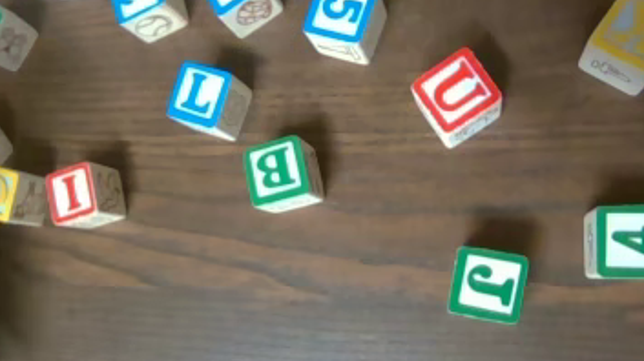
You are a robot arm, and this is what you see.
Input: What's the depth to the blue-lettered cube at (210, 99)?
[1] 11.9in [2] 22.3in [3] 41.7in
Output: 1
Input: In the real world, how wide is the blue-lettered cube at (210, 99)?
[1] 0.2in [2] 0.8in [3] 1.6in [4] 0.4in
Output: 3
